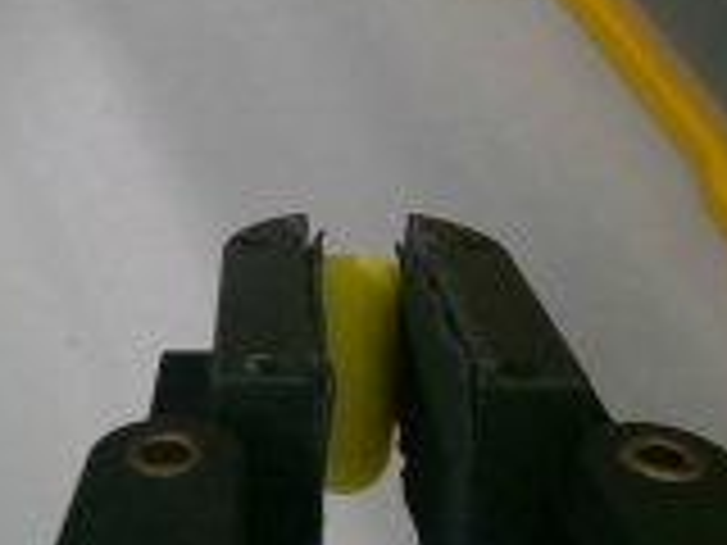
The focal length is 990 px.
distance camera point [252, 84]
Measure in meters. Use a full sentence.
Point [252, 84] appears at a camera distance of 0.301 m.
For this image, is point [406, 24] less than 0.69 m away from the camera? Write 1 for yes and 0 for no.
1
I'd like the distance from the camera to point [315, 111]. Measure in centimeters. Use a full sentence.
The distance from the camera to point [315, 111] is 29.7 cm.
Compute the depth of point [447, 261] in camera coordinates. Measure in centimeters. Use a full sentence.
From the viewpoint of this photo, point [447, 261] is 9.5 cm away.
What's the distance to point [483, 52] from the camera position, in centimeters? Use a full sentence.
Point [483, 52] is at a depth of 30.1 cm.
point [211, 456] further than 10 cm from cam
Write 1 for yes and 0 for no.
0
